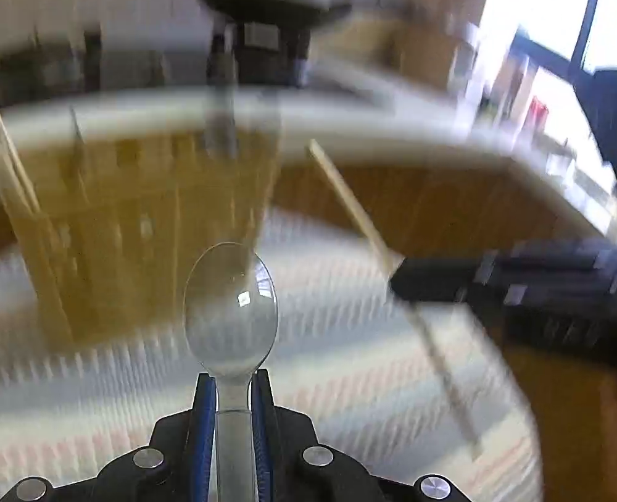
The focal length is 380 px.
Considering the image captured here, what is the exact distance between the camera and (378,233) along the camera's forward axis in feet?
2.389

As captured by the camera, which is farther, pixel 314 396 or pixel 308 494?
pixel 314 396

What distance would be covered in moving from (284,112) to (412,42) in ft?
2.609

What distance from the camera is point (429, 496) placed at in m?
0.064

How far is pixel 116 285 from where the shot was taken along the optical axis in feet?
0.740

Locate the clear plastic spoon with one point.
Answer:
(232,309)

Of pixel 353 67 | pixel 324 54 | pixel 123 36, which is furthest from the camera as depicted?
pixel 324 54

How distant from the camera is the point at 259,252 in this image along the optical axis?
1.255ft

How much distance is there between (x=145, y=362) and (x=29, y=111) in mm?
299

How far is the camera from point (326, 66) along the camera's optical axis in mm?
801

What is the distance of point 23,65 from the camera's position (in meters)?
0.390

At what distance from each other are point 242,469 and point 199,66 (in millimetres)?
599

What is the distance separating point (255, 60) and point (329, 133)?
27.6 cm

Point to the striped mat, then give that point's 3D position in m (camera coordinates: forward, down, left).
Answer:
(1,376), at (0.202, 0.090, 0.225)

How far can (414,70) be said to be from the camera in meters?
1.015

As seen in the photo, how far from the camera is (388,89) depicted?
79.7 cm

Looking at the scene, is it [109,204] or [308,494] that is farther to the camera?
[109,204]

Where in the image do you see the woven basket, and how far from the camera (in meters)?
(137,228), 0.208 meters

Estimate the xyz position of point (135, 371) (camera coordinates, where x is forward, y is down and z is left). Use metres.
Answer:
(0.248, 0.088, 0.126)

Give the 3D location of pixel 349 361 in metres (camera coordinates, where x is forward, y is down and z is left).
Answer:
(0.313, 0.092, -0.037)
